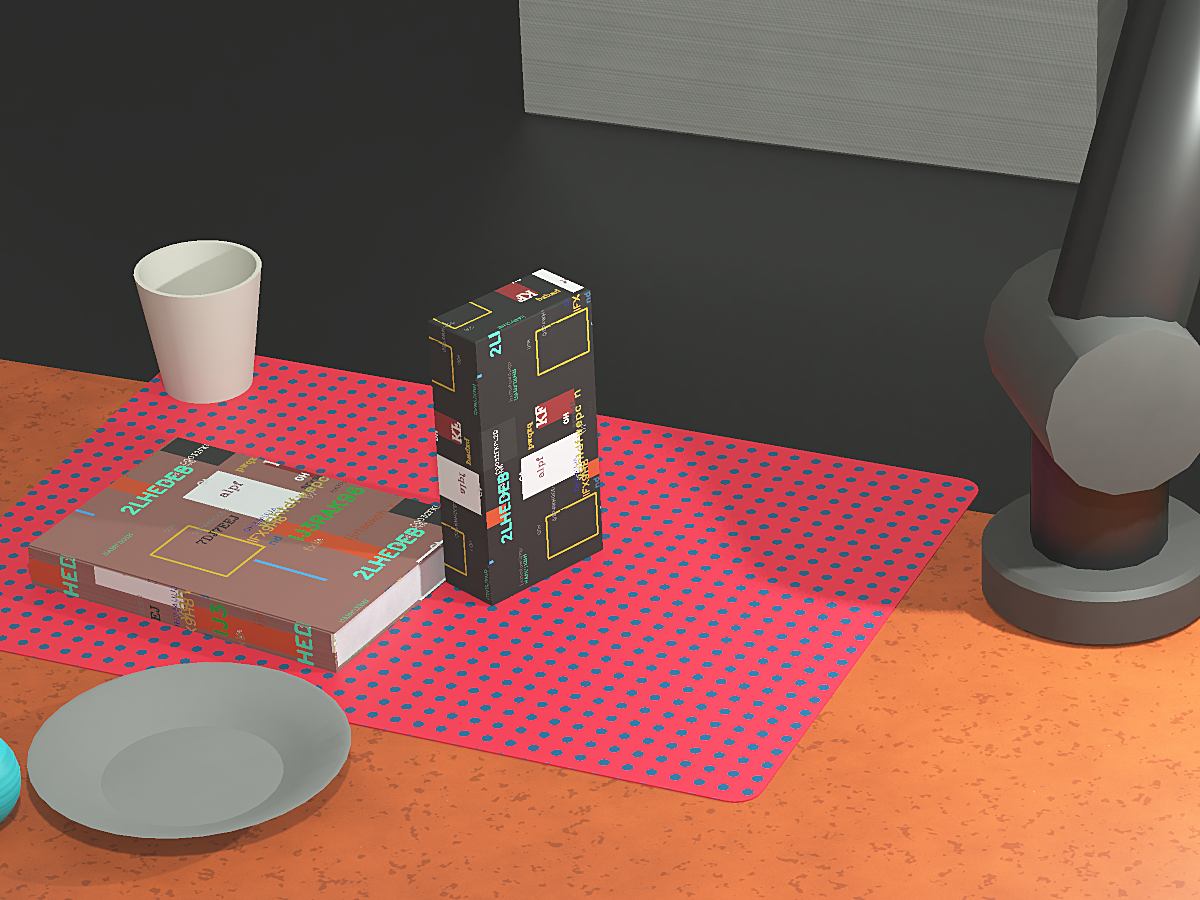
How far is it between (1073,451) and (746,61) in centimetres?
251.0

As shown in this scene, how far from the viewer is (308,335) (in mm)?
4522

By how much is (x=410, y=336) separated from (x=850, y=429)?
0.499 m

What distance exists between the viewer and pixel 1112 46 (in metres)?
4.730

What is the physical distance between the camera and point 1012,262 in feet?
15.094

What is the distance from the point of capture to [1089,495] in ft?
7.900

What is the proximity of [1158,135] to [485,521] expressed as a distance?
440 millimetres

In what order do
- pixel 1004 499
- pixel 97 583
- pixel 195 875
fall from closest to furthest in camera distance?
pixel 195 875 < pixel 97 583 < pixel 1004 499

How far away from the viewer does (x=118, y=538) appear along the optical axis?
2.522 metres

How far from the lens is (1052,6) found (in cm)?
466.6

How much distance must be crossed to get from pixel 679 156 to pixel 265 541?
2.398 m

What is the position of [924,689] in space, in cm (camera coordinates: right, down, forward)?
(17.7, 13.1, 239.4)

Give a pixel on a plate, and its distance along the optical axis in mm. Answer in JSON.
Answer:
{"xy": [189, 750], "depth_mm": 2364}

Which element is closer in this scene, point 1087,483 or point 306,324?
point 1087,483

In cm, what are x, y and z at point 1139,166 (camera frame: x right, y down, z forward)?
(28.6, -15.0, 232.3)

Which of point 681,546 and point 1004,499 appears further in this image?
point 1004,499

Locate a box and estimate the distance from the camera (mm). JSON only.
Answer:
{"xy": [516, 435], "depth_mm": 2455}

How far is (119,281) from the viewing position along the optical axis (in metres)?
4.650

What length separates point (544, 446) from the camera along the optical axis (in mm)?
2474
